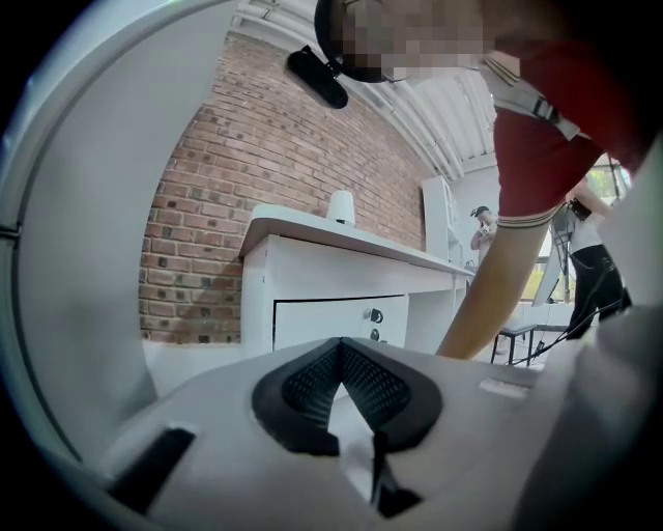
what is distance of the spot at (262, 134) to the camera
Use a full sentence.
The spot at (262, 134) sits 25 inches from the camera.
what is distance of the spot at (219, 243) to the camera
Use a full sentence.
The spot at (219, 243) sits 22 inches from the camera.
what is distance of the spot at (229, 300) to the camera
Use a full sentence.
The spot at (229, 300) sits 23 inches from the camera.
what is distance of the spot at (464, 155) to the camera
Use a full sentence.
The spot at (464, 155) sits 77 inches from the camera.
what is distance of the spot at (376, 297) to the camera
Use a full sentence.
The spot at (376, 297) sits 12 inches from the camera.
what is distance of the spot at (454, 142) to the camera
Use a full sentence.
The spot at (454, 142) sits 70 inches from the camera.
